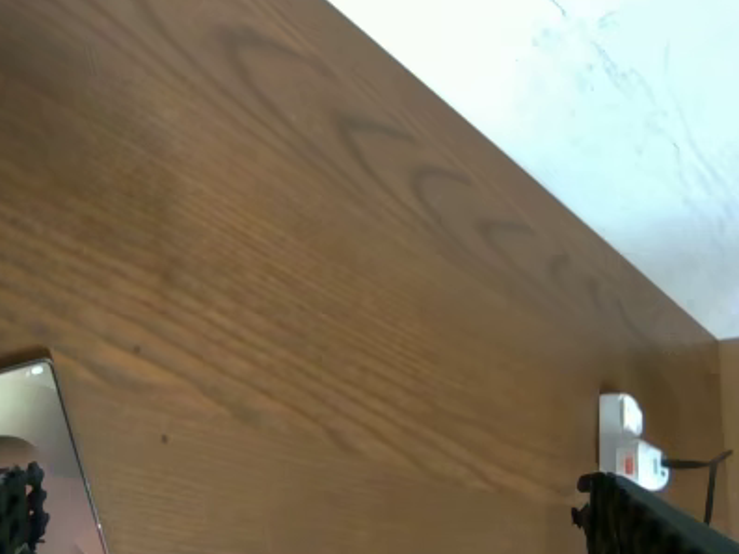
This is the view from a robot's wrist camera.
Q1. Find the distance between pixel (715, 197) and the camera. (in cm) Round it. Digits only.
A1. 71

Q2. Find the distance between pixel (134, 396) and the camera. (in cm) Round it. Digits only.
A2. 33

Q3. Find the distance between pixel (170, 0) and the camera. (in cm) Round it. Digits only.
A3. 39

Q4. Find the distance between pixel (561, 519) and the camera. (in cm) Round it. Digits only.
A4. 62

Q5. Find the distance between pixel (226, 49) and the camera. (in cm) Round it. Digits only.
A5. 42

